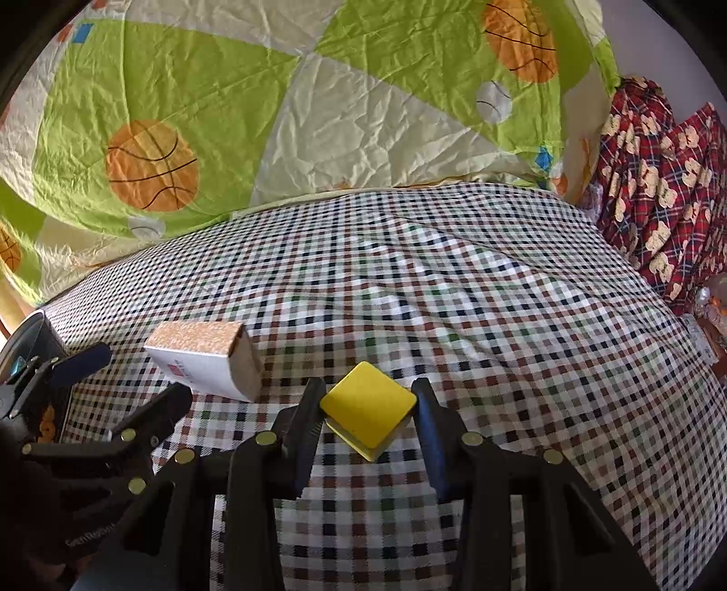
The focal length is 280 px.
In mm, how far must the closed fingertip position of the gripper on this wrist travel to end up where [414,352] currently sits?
51

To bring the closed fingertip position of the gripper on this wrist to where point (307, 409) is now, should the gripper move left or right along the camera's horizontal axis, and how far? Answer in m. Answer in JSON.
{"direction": "left", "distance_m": 0.022}

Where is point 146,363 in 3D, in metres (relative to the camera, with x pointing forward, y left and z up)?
(0.182, 0.188, -0.043)

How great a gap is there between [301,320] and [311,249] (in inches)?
4.00

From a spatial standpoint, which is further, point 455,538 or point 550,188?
point 550,188

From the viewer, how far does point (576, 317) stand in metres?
0.177

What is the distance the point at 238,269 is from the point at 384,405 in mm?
227

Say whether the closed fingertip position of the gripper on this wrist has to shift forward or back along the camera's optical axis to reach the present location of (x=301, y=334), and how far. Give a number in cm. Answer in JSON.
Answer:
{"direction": "forward", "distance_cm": 6.2}

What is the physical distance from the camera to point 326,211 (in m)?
0.339

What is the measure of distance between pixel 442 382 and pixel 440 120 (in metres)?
0.334

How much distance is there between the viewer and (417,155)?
33.2cm

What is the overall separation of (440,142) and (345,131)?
0.130m

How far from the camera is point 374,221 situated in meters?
0.302

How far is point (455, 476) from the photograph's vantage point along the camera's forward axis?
63mm

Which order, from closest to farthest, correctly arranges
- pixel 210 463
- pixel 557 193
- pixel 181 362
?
pixel 210 463 → pixel 181 362 → pixel 557 193

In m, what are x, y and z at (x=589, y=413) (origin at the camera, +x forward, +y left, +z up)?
(0.122, -0.136, -0.061)

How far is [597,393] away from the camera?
0.129 m

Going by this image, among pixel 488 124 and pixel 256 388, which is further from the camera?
pixel 488 124

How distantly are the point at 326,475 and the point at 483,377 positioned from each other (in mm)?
103

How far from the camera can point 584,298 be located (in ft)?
0.609

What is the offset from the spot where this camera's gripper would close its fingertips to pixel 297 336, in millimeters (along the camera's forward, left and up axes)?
(61, 49, 20)

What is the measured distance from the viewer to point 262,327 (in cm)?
19.9

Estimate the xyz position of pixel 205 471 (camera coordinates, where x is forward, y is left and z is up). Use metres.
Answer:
(0.062, 0.047, -0.046)

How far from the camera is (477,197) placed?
31.3 cm

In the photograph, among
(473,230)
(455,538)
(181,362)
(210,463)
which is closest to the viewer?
(210,463)

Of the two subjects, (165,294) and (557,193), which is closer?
(165,294)

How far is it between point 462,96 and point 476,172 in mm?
117
